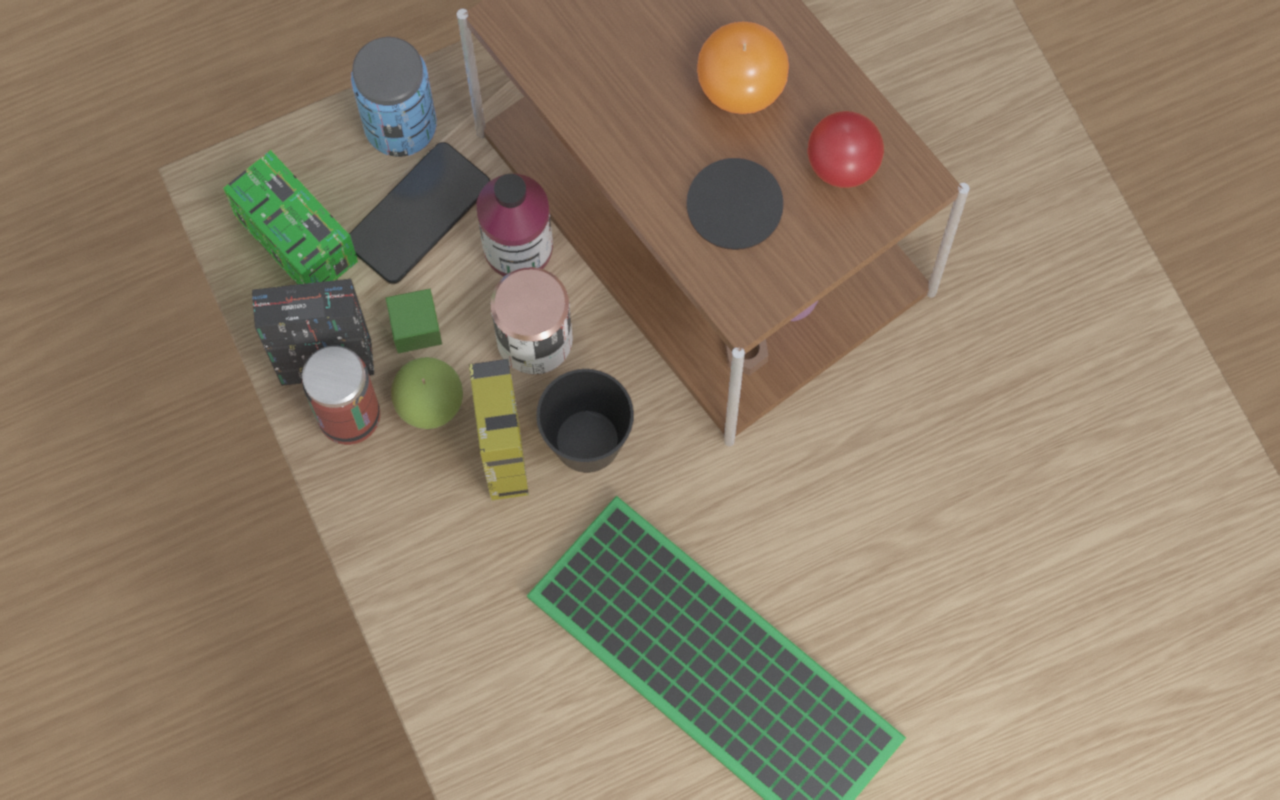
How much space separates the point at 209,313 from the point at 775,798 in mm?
1226

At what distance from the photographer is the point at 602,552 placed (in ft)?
7.956

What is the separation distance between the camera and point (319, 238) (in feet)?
8.052

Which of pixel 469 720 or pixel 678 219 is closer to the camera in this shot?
pixel 678 219

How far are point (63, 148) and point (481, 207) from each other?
109.7cm

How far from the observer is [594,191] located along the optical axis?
2530 mm

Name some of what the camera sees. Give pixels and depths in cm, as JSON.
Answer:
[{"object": "ball", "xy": [845, 149], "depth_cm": 219.8}, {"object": "box", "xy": [309, 324], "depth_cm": 233.1}]

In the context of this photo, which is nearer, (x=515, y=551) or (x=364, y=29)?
(x=515, y=551)

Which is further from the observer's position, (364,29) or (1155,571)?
(364,29)

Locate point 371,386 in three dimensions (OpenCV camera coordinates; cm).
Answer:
(-25.2, -1.3, 239.5)

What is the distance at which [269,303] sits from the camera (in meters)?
2.328

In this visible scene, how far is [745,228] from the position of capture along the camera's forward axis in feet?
7.352

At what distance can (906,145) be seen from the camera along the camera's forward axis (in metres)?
2.268

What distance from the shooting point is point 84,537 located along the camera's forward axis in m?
3.172

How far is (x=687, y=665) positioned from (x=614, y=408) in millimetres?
256

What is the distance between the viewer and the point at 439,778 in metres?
2.376

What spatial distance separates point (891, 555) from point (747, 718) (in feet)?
0.698

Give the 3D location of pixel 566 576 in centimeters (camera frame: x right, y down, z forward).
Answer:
(-7.0, 16.7, 241.5)
